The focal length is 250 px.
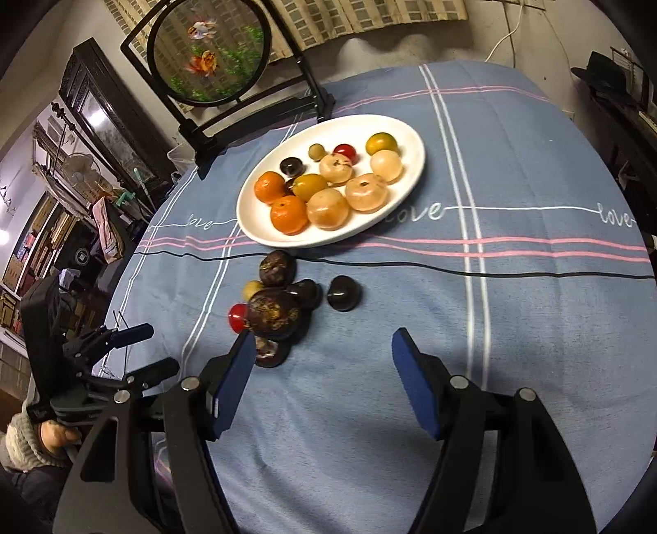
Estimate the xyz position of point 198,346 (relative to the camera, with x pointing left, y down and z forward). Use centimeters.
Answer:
(15.7, 9.6, 27.4)

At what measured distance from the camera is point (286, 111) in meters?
0.47

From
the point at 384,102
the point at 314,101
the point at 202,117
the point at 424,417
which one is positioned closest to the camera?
the point at 424,417

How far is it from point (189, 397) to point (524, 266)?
0.774 feet

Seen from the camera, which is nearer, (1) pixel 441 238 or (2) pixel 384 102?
(1) pixel 441 238

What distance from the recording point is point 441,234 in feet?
0.72

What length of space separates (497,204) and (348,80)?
21.28 inches

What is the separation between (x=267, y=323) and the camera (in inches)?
7.80

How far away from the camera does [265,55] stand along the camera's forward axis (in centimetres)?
35.1

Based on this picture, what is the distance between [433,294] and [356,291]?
0.07 meters

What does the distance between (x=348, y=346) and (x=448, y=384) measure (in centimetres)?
13.7

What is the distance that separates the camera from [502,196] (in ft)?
0.66

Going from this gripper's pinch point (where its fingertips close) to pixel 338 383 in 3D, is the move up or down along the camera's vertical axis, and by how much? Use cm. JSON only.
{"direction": "down", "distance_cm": 5.6}

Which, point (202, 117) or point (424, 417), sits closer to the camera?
point (424, 417)

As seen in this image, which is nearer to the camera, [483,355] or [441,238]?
[483,355]

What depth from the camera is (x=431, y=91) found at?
34.0 cm

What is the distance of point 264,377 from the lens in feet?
0.72

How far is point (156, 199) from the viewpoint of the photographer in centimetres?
154.2

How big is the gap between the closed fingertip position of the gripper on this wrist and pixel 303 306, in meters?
0.10

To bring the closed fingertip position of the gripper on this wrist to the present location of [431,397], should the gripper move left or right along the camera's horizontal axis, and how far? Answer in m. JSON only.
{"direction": "right", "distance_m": 0.034}

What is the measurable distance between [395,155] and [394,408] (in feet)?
0.82

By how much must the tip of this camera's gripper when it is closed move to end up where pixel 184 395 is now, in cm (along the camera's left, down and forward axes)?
(4.8, 0.6, -6.2)

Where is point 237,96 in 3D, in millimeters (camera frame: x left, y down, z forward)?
(193, -377, 435)

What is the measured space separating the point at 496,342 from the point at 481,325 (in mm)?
18

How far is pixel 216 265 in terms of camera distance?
34.1 cm

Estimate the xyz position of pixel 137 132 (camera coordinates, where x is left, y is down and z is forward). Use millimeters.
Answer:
(1186, -863, 1084)

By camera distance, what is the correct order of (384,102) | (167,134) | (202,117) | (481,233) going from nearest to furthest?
(481,233), (384,102), (202,117), (167,134)
